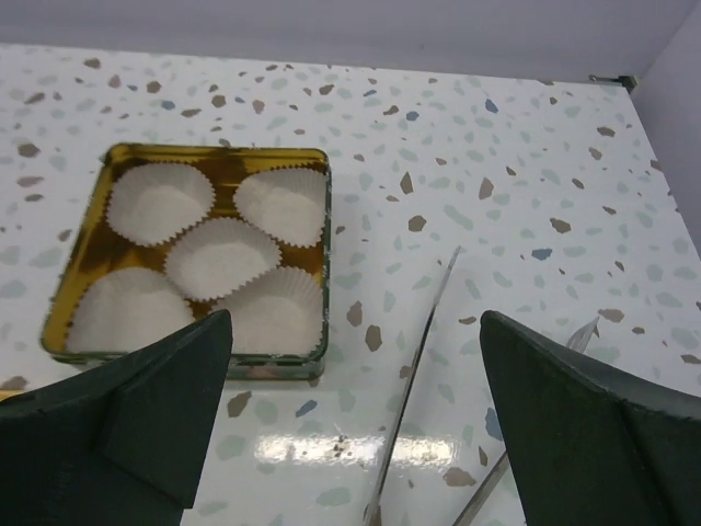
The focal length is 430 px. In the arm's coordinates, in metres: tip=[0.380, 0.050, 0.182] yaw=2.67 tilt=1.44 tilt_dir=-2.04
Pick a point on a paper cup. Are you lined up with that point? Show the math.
Paper cup: at (225, 252)
Spot straight below the gripper: (346, 427)
Offset right in the image: about -0.093 m
Offset up in the image: about 0.114 m
Image right, in the arm's axes = (cos(yaw), sin(yaw)) = (cos(2.67), sin(2.67)) = (-0.891, 0.454)
Image up, in the arm's axes = (-sin(yaw), cos(yaw)) = (-0.454, -0.891)
Move = offset right * image right + offset up * image up = -0.093 * (-0.891, 0.454) + 0.114 * (-0.454, -0.891) = (0.031, -0.144) m
Target = tip + move = (0.380, 0.050) + (0.031, -0.144) = (0.411, -0.094) m
Distance to move = sqrt(0.031^2 + (-0.144)^2) = 0.147 m
Lined up (within 0.02 m)? 0.147 >= 0.02, so no
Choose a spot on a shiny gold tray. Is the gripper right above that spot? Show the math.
Shiny gold tray: at (101, 251)
Spot straight below the gripper: (346, 427)
Offset right in the image: about -0.179 m
Offset up in the image: about 0.109 m
Image right, in the arm's axes = (cos(yaw), sin(yaw)) = (cos(2.67), sin(2.67)) = (-0.891, 0.454)
Image up, in the arm's axes = (-sin(yaw), cos(yaw)) = (-0.454, -0.891)
Move = offset right * image right + offset up * image up = -0.179 * (-0.891, 0.454) + 0.109 * (-0.454, -0.891) = (0.110, -0.178) m
Target = tip + move = (0.380, 0.050) + (0.110, -0.178) = (0.490, -0.128) m
Distance to move = sqrt(0.110^2 + (-0.178)^2) = 0.209 m
Lined up (within 0.02 m)? 0.209 >= 0.02, so no
